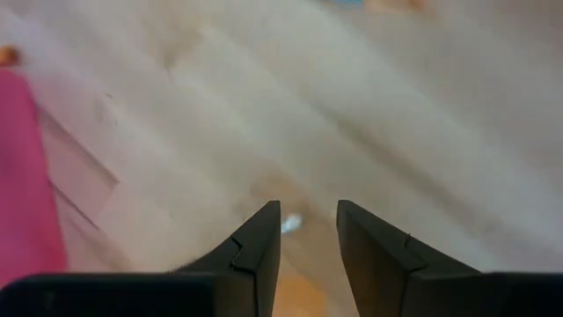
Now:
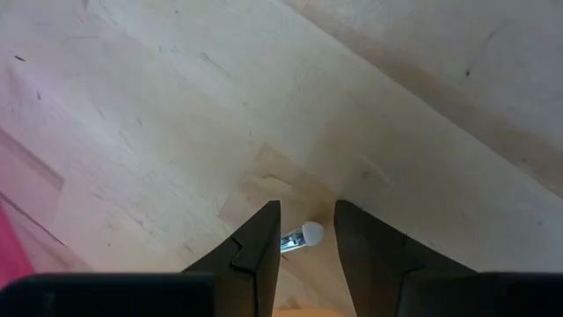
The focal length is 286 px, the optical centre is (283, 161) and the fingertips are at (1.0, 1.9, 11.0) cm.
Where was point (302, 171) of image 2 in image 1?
[296, 184]
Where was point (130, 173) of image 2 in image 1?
[173, 180]
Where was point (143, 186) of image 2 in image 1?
[181, 189]
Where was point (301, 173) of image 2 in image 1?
[295, 185]
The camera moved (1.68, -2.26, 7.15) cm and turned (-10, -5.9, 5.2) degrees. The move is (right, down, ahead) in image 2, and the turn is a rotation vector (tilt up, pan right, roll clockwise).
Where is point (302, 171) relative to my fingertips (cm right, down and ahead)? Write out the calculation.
Same point in image 1: (296, 184)
Lens distortion: small
Corrected for the turn = (296, 184) rotated by (10, 5.9, -5.2) degrees = (326, 131)
Disparity in y = 131 − 171 = -40 px
Pixels from centre = 131 − 161 = -30 px
Depth = (focal length × move down − pixels from centre × move ahead) ÷ disparity = (286 × (-2.26) − (-30) × 7.15) ÷ (-40) = (-646.36 − (-214.5)) ÷ (-40) = -431.86 ÷ (-40) = 10.8 cm
Right of the camera = (x − centre x) × depth ÷ focal length = (302 − 283) × 10.8 ÷ 286 = 0.7 cm
Down from the camera = (y − centre y) × depth ÷ focal length = (171 − 161) × 10.8 ÷ 286 = 0.4 cm
From the fingertips = (right, down, depth) − fingertips = (0.7, 0.4, 10.8) − (1.0, 1.9, 11.0) = (-0.3, -1.5, -0.2) cm
Would closing now pinch that exact spot? maybe
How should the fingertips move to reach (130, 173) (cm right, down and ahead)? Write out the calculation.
Same point in image 1: (173, 180)
Lens distortion: small
Corrected for the turn = (173, 180) rotated by (10, 5.9, -5.2) degrees = (205, 138)
Disparity in x = 205 − 130 = 75 px
Pixels from centre = 205 − 283 = -78 px
Depth = (focal length × move right − pixels from centre × move ahead) ÷ disparity = (286 × 1.68 − (-78) × 7.15) ÷ 75 = (480.48 − (-557.7)) ÷ 75 = 1038.18 ÷ 75 = 13.8 cm
Right of the camera = (x − centre x) × depth ÷ focal length = (130 − 283) × 13.8 ÷ 286 = -7.4 cm
Down from the camera = (y − centre y) × depth ÷ focal length = (173 − 161) × 13.8 ÷ 286 = 0.6 cm
From the fingertips = (right, down, depth) − fingertips = (-7.4, 0.6, 13.8) − (1.0, 1.9, 11.0) = (-8.4, -1.3, 2.8) cm
Would closing now pinch that exact spot? no
